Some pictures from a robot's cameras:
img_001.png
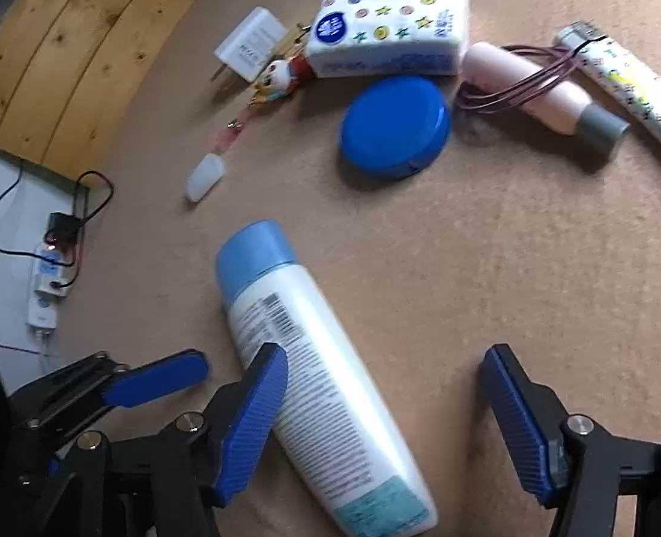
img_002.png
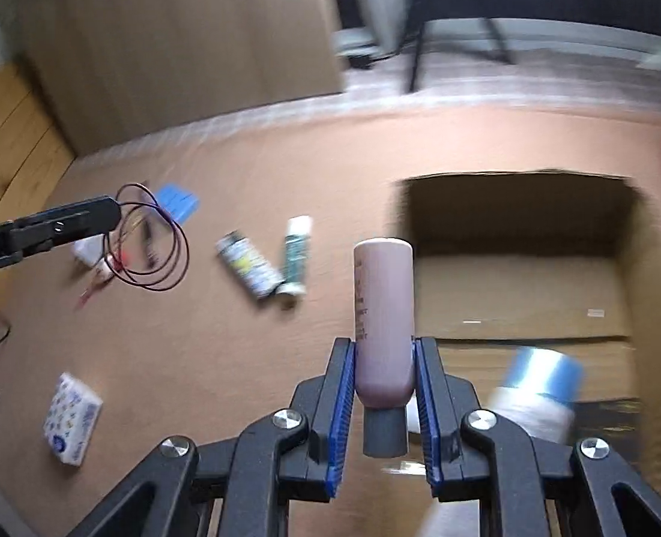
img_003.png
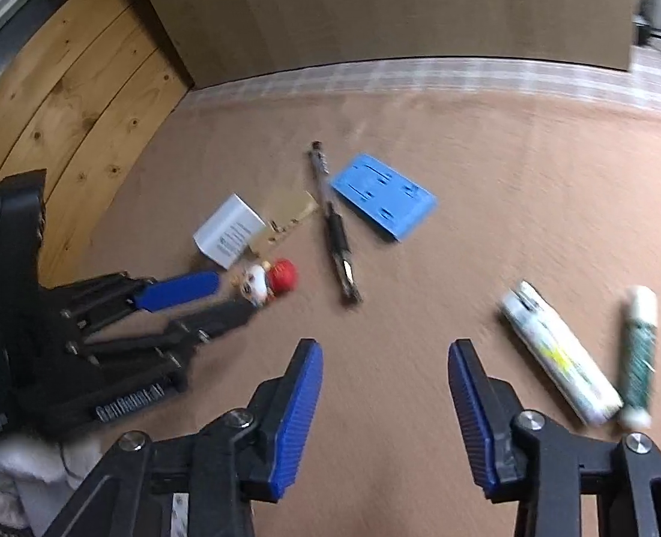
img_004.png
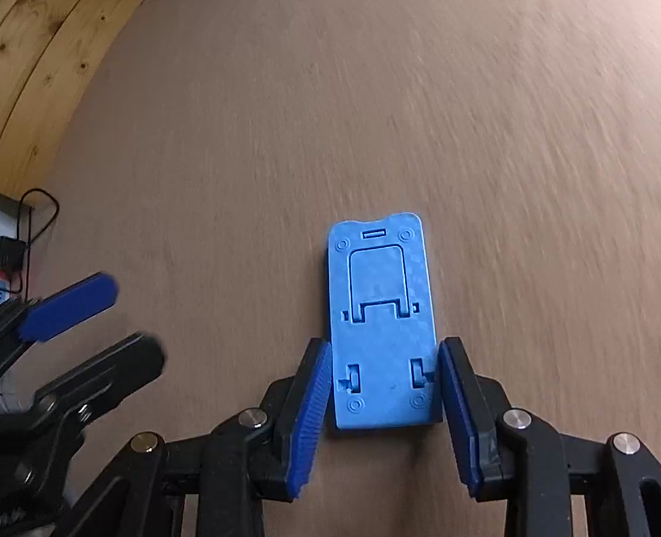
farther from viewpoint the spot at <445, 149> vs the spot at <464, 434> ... The spot at <445, 149>
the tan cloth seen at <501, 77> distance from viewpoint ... 13 cm
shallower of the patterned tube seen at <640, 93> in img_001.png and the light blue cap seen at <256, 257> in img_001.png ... The patterned tube
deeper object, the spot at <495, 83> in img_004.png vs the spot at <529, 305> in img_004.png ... The spot at <495, 83> in img_004.png
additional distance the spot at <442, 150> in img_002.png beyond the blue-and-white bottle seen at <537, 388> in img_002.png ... 15 cm
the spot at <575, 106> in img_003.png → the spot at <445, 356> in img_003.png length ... 21 cm
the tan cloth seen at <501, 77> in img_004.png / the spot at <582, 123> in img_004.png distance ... 4 cm
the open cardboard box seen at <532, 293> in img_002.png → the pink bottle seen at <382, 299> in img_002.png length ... 16 cm
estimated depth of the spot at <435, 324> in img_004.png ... 13 cm
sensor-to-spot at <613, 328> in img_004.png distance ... 10 cm
